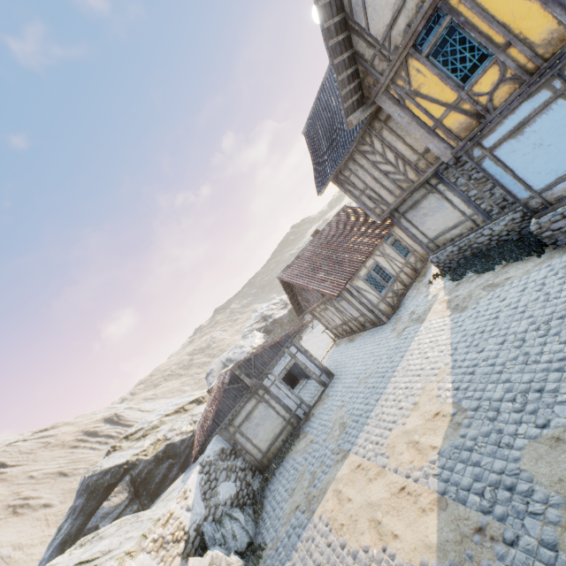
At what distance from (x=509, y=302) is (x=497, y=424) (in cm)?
404

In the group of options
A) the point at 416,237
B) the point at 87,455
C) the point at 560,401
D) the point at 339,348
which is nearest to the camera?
the point at 560,401

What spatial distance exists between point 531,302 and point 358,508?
7012 mm

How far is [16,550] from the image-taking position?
91.6 ft

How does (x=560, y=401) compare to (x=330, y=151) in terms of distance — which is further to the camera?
(x=330, y=151)

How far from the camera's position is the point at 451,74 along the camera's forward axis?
734 centimetres

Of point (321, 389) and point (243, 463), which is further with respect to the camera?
point (321, 389)

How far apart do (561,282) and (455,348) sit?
3084 mm

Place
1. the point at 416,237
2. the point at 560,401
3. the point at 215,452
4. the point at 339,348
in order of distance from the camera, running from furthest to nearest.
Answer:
the point at 339,348 > the point at 416,237 > the point at 215,452 > the point at 560,401

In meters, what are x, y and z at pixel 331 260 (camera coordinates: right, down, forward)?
(2.81, -1.31, 16.48)

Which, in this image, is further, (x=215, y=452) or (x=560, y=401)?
(x=215, y=452)

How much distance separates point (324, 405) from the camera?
13641 mm

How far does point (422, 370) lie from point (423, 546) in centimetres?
493

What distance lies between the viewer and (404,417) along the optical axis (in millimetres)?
8250

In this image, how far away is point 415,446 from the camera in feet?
23.4

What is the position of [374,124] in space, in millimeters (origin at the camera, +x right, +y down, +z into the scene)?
(3348, -5807, 10352)

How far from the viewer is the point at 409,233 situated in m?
13.4

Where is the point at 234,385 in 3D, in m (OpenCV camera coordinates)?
(-2.37, 5.02, 13.91)

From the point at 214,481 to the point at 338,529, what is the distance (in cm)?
622

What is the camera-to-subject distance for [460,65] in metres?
7.10

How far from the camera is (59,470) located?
3897 centimetres

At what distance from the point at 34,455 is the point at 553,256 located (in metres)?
65.1

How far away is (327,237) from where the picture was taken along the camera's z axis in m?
18.3
